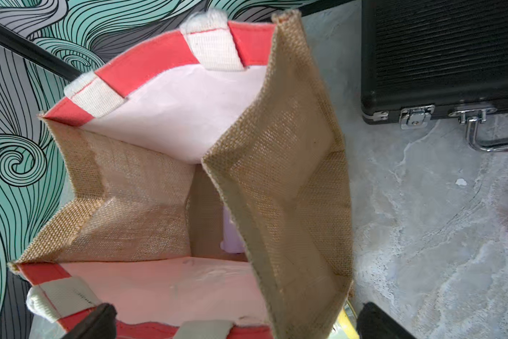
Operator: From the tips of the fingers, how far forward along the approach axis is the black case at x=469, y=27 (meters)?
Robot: ~0.209 meters
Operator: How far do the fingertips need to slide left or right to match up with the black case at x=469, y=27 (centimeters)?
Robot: 22.7 centimeters right
